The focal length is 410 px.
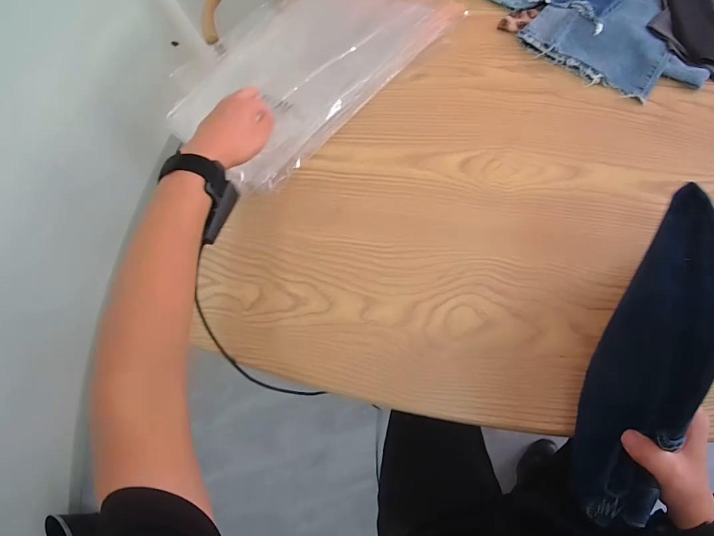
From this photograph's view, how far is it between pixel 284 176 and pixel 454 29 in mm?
340

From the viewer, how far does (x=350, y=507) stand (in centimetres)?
110.4

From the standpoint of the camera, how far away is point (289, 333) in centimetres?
45.0

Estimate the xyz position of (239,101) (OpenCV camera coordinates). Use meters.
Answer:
(-0.142, -0.188, 0.434)

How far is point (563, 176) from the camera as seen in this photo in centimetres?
41.1

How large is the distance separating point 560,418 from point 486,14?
58.5 centimetres

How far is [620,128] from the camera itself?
0.402m

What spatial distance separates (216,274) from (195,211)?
0.175 m

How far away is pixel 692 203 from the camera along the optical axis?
0.195 m

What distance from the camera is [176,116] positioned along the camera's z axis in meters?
0.613

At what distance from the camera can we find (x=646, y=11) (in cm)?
42.0

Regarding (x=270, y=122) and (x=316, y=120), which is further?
(x=316, y=120)

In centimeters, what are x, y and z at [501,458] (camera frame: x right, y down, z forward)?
(35.3, 50.1, 93.1)

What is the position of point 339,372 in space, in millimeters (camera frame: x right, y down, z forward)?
(-20, 109, 420)

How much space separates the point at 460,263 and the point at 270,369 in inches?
9.41

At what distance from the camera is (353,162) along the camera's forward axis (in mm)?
485

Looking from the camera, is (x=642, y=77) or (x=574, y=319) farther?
(x=642, y=77)

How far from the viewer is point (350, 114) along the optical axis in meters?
0.507

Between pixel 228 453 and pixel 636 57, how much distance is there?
1.450 metres

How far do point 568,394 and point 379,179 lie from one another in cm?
31.4

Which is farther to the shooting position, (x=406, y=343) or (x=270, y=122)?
(x=270, y=122)
